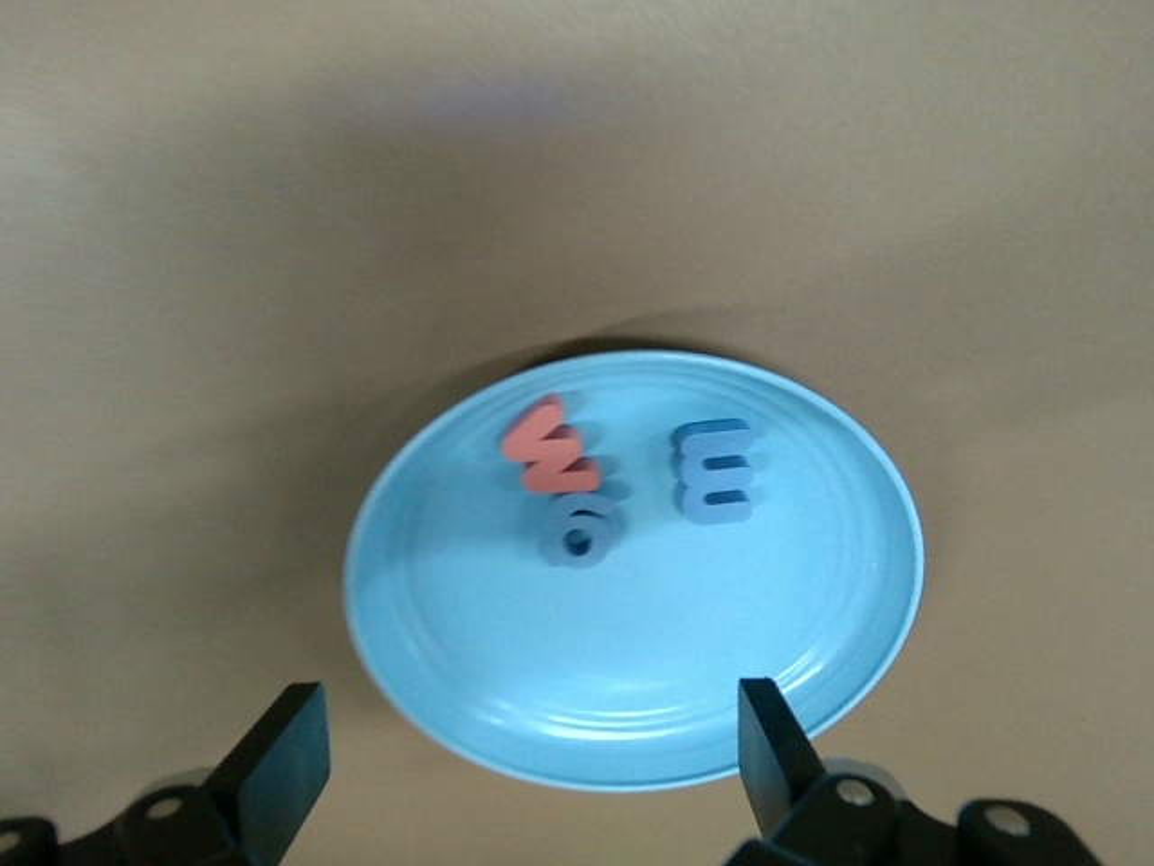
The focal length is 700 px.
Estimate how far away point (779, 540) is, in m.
0.25
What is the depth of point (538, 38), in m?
0.18
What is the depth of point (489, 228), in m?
0.20
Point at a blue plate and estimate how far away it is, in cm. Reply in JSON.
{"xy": [559, 675], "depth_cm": 28.4}
